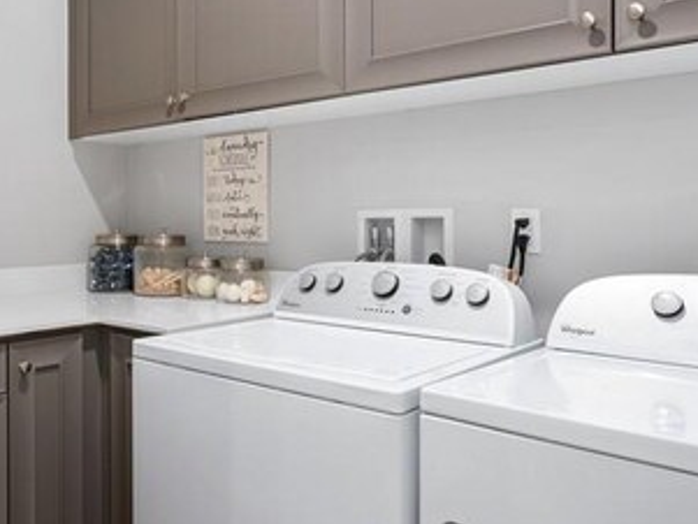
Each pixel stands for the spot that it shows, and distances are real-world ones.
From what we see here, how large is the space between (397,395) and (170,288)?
134 cm

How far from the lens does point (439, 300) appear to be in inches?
63.1

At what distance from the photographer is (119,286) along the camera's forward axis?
2339 mm

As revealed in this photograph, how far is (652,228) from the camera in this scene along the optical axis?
64.6 inches

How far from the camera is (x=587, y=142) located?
170 cm

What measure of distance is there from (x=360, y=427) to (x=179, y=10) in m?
1.41

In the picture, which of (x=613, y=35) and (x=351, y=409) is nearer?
(x=351, y=409)

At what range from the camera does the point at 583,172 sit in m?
1.71

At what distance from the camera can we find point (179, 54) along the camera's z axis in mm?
1956

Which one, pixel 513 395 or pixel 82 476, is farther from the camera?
pixel 82 476

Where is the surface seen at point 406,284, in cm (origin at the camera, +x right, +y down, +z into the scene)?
(12, 5, 166)

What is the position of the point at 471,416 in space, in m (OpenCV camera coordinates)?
(0.17, 0.22, 1.06)

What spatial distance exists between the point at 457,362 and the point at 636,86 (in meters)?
0.78

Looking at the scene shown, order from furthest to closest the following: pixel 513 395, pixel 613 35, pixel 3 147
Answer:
pixel 3 147
pixel 613 35
pixel 513 395

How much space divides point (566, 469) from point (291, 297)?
3.11 feet

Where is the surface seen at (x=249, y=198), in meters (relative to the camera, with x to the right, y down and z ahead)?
(-0.34, -0.21, 2.22)

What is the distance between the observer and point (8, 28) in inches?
82.5

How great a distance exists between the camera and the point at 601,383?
1.22m

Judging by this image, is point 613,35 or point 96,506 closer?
point 613,35

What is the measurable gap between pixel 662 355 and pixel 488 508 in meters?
0.50

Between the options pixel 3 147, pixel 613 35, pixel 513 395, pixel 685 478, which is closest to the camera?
pixel 685 478

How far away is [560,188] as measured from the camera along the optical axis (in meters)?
1.74

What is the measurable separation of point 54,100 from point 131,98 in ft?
1.31
